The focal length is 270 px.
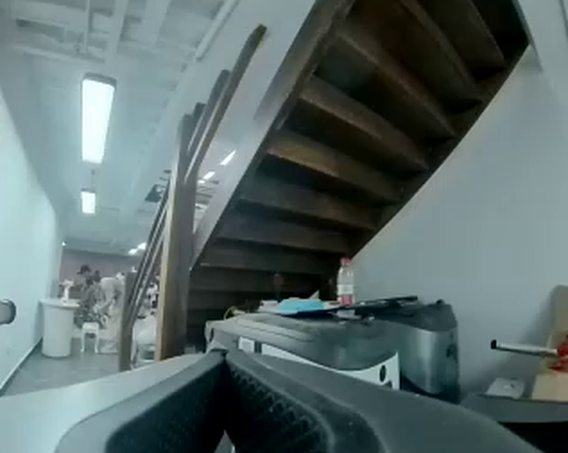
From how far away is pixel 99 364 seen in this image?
9.081 ft

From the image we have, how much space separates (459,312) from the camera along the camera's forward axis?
1.56m

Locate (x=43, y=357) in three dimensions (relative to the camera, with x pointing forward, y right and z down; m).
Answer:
(2.438, -2.980, 1.754)

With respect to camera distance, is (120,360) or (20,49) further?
(120,360)

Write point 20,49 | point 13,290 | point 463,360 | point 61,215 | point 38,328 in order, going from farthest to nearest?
point 61,215, point 38,328, point 13,290, point 463,360, point 20,49

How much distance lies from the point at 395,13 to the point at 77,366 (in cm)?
424.7

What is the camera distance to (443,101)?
150.4 cm

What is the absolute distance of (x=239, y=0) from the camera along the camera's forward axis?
3.163ft

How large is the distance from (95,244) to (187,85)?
3.38 meters

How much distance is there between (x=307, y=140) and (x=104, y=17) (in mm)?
1149

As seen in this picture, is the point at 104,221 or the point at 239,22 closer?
the point at 239,22

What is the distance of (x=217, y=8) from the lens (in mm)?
1186

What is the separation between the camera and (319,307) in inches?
41.52

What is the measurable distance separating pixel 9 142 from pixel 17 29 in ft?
2.60

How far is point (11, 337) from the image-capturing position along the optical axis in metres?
1.70

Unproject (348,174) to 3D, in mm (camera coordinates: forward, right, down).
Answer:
(1512, 363, -286)

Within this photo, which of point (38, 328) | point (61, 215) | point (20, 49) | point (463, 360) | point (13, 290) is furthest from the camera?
point (61, 215)

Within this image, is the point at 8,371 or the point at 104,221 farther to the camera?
the point at 104,221

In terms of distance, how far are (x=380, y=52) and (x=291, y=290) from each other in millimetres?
1748

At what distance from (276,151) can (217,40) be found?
65.9cm

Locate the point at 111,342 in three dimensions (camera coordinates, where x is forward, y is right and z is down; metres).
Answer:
(3.296, -2.455, 1.765)

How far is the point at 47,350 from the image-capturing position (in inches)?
100.92

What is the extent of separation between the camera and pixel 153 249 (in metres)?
2.19
